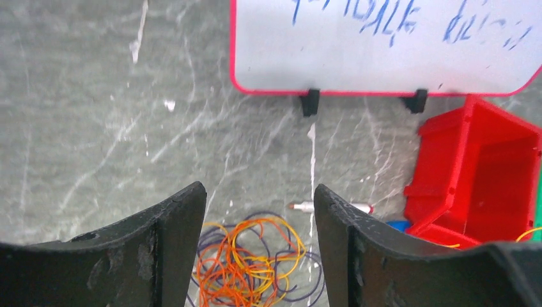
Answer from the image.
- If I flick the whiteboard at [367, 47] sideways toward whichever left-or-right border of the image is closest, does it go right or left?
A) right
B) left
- A
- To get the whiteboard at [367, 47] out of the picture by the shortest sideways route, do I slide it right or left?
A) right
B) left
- A
